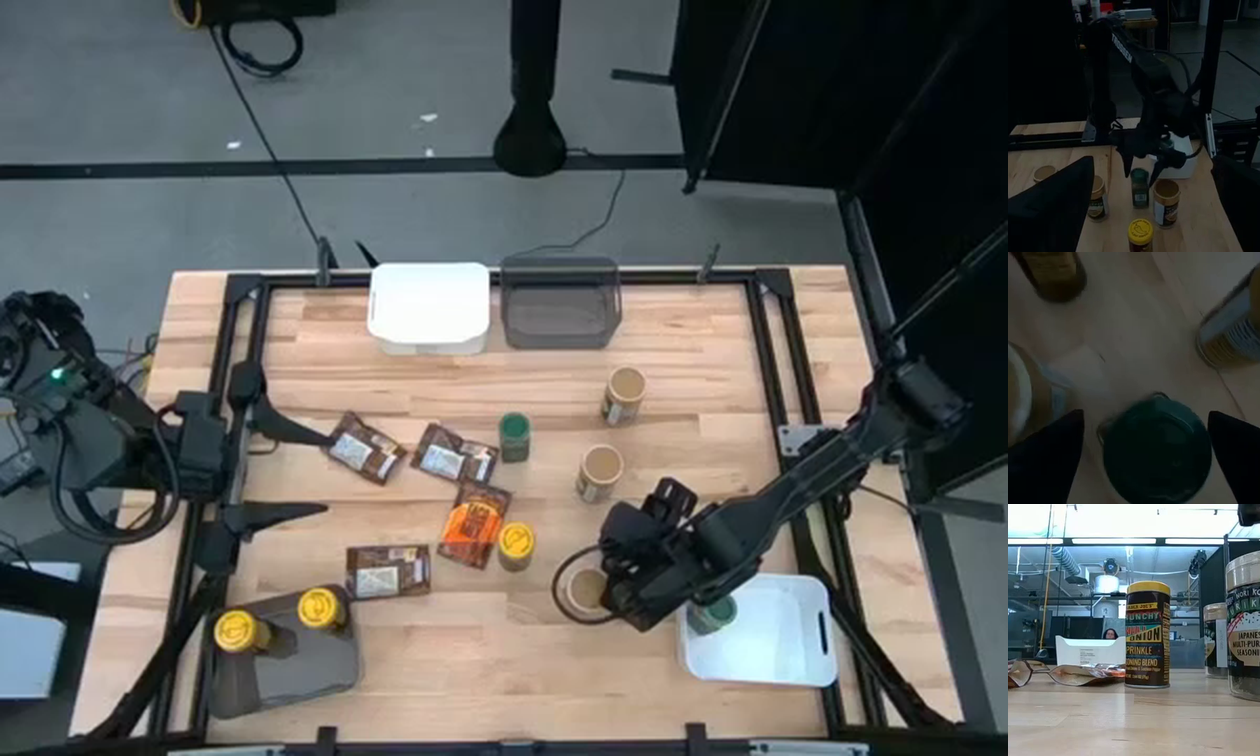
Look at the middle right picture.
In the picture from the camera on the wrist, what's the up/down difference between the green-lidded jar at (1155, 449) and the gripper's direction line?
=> 0.2 cm down
